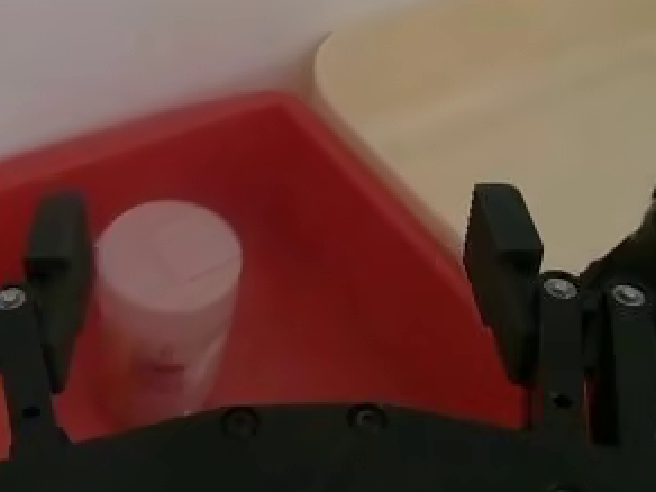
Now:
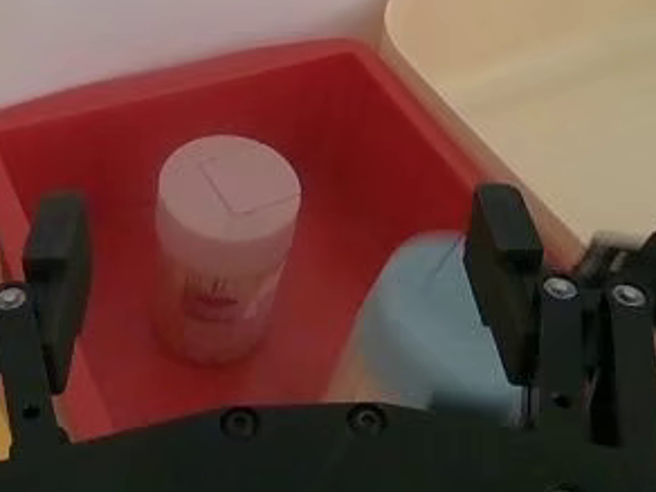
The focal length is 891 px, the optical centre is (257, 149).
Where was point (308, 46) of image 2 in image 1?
[240, 101]
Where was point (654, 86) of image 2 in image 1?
[582, 121]
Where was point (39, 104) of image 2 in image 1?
out of view
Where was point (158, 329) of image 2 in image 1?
[99, 393]
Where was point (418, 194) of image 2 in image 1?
[354, 244]
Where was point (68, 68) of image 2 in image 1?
out of view
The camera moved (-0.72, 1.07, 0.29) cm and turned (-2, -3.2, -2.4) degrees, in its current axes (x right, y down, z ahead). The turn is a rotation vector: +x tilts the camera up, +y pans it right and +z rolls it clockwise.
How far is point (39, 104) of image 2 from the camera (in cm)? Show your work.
In image 1: out of view, so can't triangulate
Estimated depth ~ 34.7 cm
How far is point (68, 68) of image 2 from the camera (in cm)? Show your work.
In image 1: out of view, so can't triangulate
Estimated depth ~ 34.8 cm
